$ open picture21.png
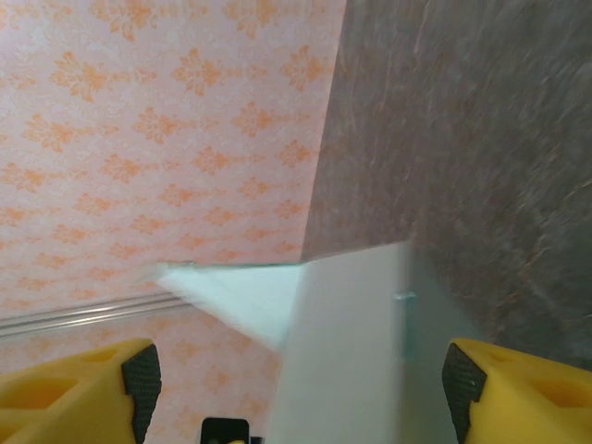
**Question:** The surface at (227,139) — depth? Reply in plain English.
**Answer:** The camera is separated from the surface at (227,139) by 501 mm.

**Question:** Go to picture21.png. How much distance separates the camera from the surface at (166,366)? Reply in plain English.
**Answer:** Along the camera's viewing axis, the surface at (166,366) is 773 mm out.

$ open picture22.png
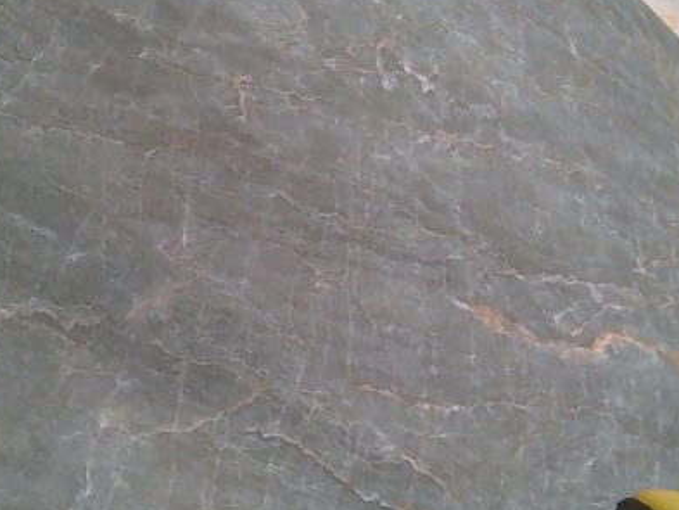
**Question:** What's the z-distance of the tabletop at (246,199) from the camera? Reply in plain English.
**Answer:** Looking through the camera, the tabletop at (246,199) is about 281 mm away.

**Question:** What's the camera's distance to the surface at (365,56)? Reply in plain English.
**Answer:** The camera is separated from the surface at (365,56) by 344 mm.

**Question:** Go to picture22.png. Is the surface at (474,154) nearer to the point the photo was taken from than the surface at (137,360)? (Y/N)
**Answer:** N

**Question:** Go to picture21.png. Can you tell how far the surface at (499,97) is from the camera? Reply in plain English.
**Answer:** The distance from the camera to the surface at (499,97) is 191 mm.

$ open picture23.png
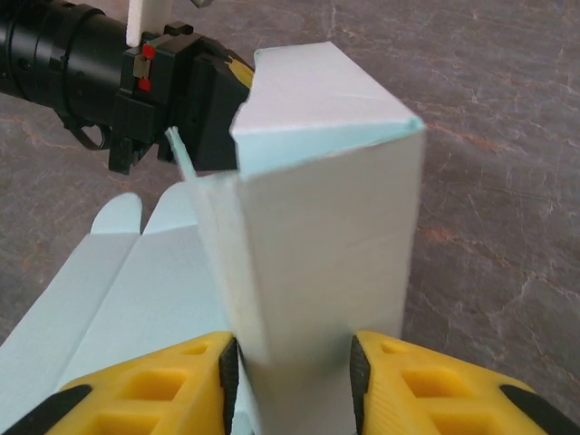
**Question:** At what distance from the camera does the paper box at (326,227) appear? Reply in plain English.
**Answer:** From the viewpoint of this photo, the paper box at (326,227) is 80 mm away.

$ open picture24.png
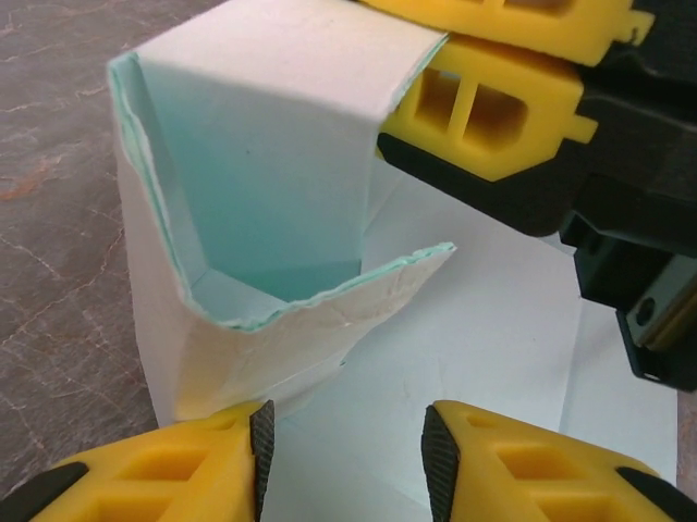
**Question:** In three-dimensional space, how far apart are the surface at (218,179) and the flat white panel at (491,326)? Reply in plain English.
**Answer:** Measured in 3D, the distance from the surface at (218,179) to the flat white panel at (491,326) is 141 mm.

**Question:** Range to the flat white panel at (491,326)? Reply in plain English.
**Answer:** The estimated depth of the flat white panel at (491,326) from the camera is 177 mm.

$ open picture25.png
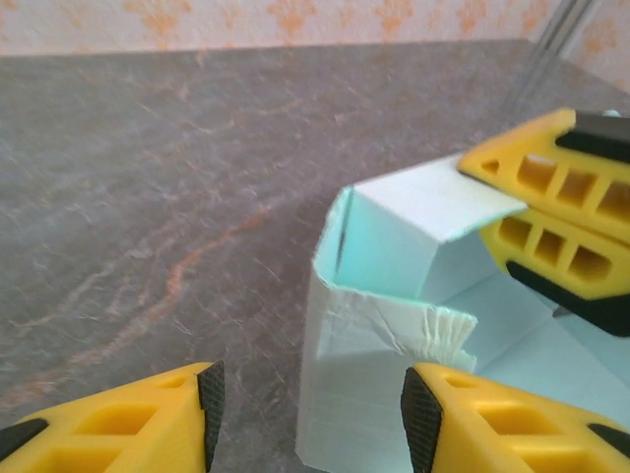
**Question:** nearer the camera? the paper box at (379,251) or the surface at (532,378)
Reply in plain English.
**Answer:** Between the paper box at (379,251) and the surface at (532,378), the one more in the foreground is the paper box at (379,251).

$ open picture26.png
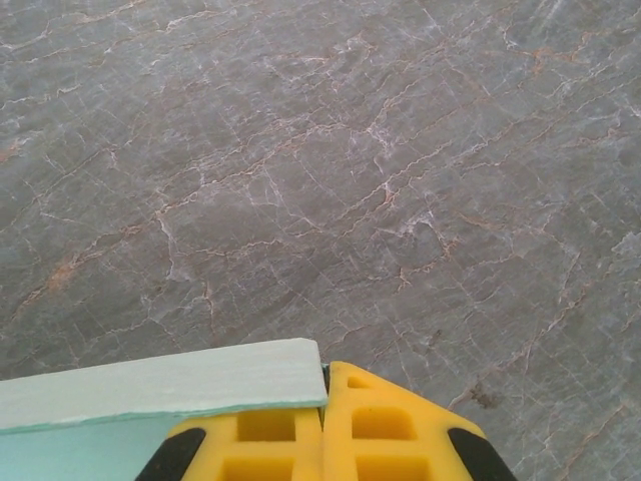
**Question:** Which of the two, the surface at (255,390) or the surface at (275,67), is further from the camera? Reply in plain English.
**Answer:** Seen from the camera, of the surface at (255,390) and the surface at (275,67) the further one is the surface at (275,67).

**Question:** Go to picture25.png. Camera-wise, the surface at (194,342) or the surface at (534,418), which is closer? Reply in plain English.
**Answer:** Comparing the surface at (194,342) with the surface at (534,418), the nearer to the camera is the surface at (534,418).

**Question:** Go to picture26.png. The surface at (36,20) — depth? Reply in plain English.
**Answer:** In camera coordinates, the surface at (36,20) has a depth of 304 mm.

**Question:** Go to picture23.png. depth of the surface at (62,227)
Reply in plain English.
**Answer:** The surface at (62,227) appears at a camera distance of 309 mm.

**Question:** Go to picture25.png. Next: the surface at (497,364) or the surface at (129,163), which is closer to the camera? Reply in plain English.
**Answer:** Between the surface at (497,364) and the surface at (129,163), the one closer to the camera is the surface at (497,364).

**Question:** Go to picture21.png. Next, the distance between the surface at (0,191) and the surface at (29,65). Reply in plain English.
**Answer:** distance from the surface at (0,191) to the surface at (29,65) is roughly 219 mm

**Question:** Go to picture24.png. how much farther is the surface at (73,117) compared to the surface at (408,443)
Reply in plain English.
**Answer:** Depth-wise, the surface at (73,117) exceeds the surface at (408,443) by 52 mm.

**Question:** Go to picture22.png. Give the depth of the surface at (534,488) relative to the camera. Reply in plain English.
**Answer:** From where the picture was taken, the surface at (534,488) is about 315 mm away.

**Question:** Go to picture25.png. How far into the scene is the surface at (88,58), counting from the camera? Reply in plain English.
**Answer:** The estimated depth of the surface at (88,58) from the camera is 350 mm.

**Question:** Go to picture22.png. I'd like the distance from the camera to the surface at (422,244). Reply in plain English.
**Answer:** Seen from the camera, the surface at (422,244) lies at a depth of 325 mm.

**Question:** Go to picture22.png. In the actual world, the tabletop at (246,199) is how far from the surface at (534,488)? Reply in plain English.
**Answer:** The estimated distance from the surface at (534,488) to the tabletop at (246,199) is 184 mm.

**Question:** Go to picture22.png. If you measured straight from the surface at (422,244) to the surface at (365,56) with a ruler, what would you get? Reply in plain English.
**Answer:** Going straight from the surface at (422,244) to the surface at (365,56) covers 100 mm.

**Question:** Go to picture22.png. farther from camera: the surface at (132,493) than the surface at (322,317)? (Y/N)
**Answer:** N

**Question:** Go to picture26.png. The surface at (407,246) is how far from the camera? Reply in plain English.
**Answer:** Measured from the camera, the surface at (407,246) is 230 mm away.

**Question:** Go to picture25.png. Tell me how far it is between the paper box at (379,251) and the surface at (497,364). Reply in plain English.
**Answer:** The direct distance between the paper box at (379,251) and the surface at (497,364) works out to 131 mm.

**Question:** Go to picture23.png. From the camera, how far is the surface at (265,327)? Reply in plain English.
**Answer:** The range from the camera to the surface at (265,327) is 87 mm.

